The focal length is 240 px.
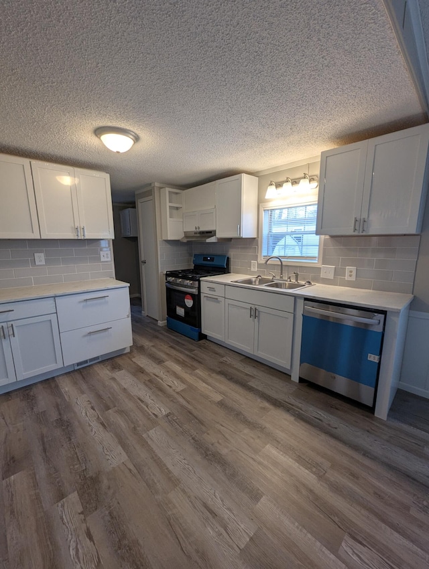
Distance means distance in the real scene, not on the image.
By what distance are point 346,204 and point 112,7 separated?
202cm

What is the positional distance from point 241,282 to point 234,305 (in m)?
0.33

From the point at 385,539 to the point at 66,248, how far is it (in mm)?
3599

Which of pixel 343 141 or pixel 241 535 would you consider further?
pixel 343 141

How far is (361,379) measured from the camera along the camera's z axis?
6.22 ft

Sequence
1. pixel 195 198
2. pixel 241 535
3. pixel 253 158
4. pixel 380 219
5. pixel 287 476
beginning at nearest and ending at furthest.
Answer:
pixel 241 535
pixel 287 476
pixel 380 219
pixel 253 158
pixel 195 198

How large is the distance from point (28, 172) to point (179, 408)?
271 centimetres

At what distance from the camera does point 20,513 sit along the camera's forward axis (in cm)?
122

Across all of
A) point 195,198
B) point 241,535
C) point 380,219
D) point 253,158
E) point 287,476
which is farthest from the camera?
point 195,198

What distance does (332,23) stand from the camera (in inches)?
38.9

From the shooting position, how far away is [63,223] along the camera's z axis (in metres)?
2.61

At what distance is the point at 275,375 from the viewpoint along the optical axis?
2.45 m

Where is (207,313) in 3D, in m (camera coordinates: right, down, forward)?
(-0.10, 0.40, 3.19)

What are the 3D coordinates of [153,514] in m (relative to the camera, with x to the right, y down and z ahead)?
(-0.32, 1.19, 1.22)

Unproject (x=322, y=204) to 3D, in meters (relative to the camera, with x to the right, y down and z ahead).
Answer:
(1.04, -0.78, 2.28)

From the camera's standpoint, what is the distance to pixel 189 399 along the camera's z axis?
210cm

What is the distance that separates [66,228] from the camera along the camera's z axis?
2.63 m

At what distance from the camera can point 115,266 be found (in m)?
5.45

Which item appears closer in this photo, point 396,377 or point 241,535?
point 241,535

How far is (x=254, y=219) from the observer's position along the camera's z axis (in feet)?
10.3

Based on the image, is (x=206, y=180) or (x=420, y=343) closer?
(x=420, y=343)

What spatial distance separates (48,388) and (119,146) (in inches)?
91.6

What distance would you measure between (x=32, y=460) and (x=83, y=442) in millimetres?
290
